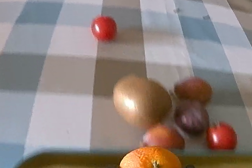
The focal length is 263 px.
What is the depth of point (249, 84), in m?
0.366
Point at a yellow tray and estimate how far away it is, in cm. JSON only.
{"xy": [67, 167], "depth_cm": 22.3}
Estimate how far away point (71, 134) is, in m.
0.255
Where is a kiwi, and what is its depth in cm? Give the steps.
Pixel: (142, 101)
Endpoints: (120, 79), (163, 122)
Size in pixels = √((163 − 120)² + (122 − 79)²) = 61 px
Real size ≈ 6.1 cm
Distance = focal length × real size / size in pixels = 263 × 6.1 / 61 = 26.3 cm
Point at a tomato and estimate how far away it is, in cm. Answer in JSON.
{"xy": [221, 136], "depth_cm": 25.8}
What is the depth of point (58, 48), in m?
0.324
